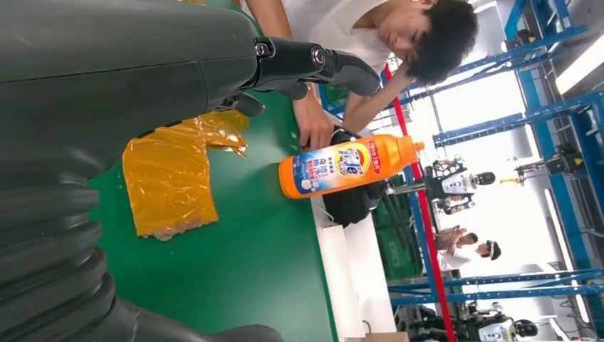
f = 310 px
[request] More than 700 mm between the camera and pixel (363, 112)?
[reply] yes
